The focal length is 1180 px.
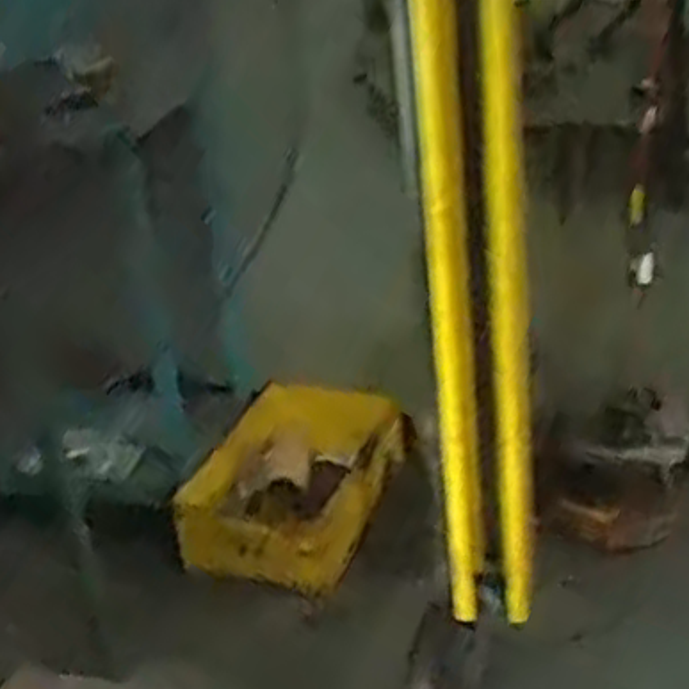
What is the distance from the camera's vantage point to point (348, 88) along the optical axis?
1640mm

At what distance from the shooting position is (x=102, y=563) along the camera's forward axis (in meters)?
2.185

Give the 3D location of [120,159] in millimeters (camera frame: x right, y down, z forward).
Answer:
(-388, -320, 2090)

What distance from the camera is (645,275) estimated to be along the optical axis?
2015 millimetres

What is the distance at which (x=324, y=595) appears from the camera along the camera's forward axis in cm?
247.9

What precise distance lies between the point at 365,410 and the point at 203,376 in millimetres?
340

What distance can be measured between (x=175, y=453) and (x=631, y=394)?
0.957m

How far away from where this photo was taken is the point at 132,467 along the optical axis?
99.82 inches

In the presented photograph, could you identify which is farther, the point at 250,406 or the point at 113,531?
the point at 250,406

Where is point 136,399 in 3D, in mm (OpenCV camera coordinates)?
(-429, 115, 2459)

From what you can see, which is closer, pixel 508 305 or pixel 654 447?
pixel 508 305

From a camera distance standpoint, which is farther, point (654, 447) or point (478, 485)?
point (654, 447)

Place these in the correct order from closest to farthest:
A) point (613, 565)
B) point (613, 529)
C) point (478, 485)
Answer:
point (478, 485) < point (613, 565) < point (613, 529)

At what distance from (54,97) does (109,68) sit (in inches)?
6.36

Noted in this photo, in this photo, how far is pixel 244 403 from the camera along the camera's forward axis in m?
2.425

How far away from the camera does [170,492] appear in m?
2.532

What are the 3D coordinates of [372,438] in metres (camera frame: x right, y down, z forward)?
(0.059, 0.193, 2.400)

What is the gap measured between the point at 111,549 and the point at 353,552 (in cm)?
55.2

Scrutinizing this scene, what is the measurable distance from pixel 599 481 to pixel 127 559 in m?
0.903

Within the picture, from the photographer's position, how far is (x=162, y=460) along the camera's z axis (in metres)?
2.515

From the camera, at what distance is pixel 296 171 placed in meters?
1.884

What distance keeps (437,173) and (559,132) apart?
1276 mm

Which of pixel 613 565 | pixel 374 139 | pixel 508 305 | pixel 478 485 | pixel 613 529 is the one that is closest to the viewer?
pixel 508 305
